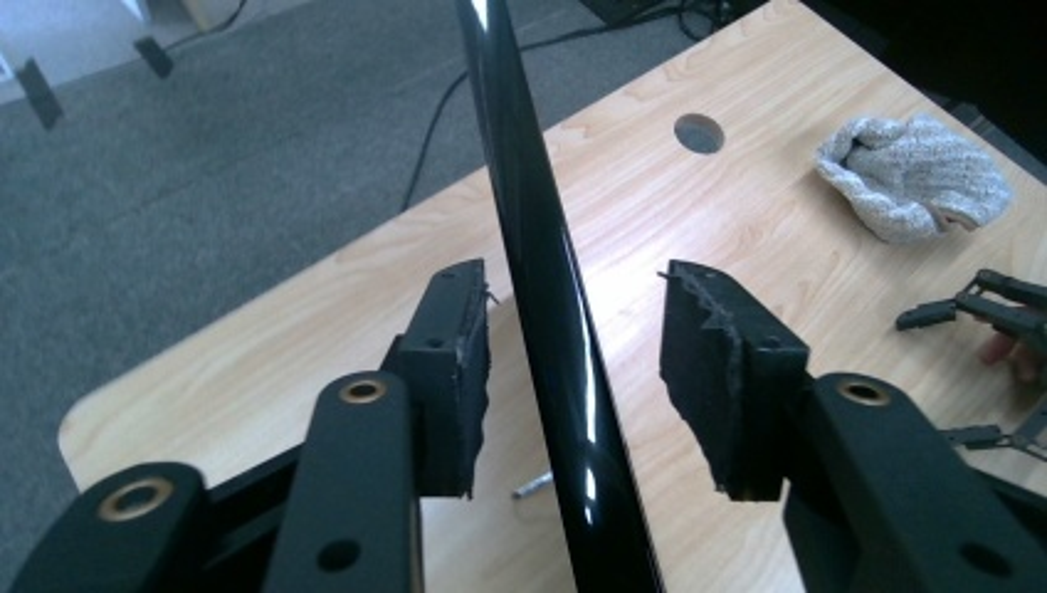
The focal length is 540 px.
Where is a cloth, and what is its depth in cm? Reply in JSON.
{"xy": [922, 184], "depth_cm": 44.3}
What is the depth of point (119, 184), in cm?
111.7
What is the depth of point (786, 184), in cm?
48.9
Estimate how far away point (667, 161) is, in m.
0.484
